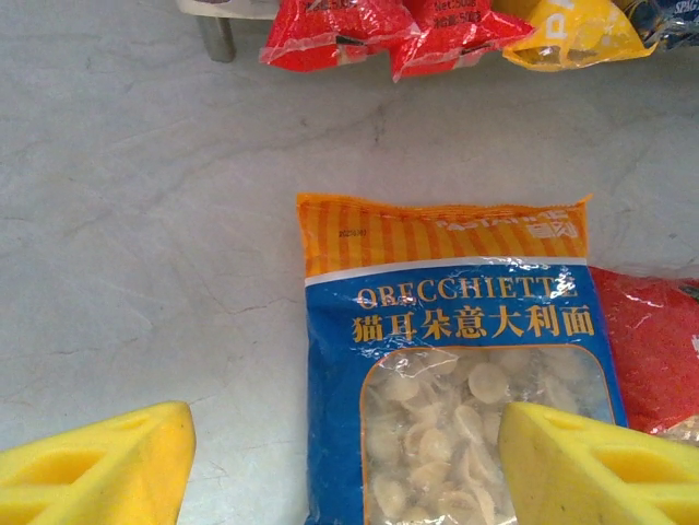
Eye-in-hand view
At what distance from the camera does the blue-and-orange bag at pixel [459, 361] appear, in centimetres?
Measured from the camera, the blue-and-orange bag at pixel [459, 361] is 21.9 cm away.
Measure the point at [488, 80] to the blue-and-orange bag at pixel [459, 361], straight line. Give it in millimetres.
The distance of the point at [488, 80] from the blue-and-orange bag at pixel [459, 361] is about 253 mm.
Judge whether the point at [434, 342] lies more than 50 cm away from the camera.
No
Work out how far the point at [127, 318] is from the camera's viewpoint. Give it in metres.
The point at [127, 318] lies at roughly 0.264 m from the camera.
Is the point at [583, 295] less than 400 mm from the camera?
Yes
